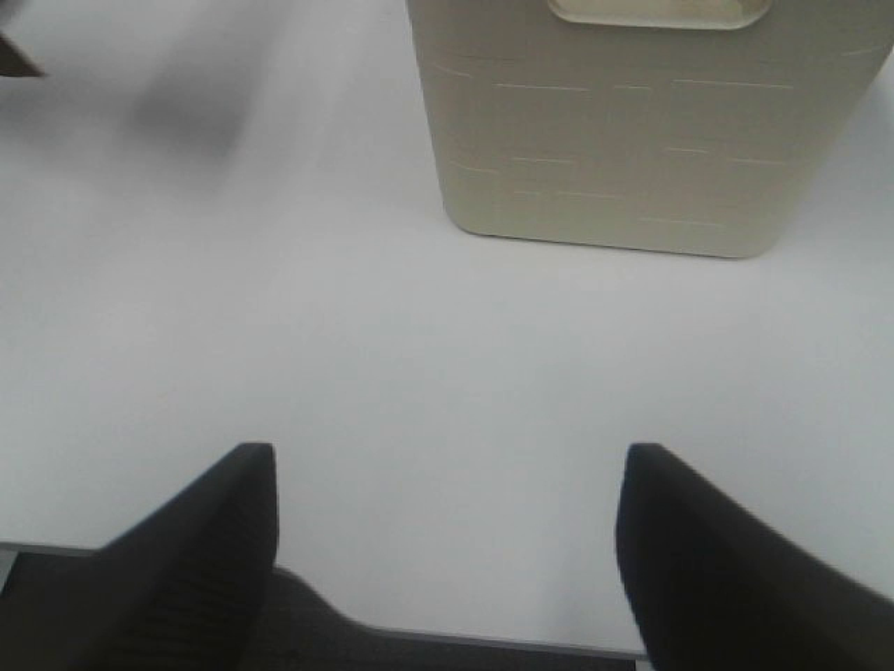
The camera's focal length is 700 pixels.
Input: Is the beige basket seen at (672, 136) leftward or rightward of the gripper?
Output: right
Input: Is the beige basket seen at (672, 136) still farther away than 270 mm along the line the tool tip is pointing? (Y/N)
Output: N
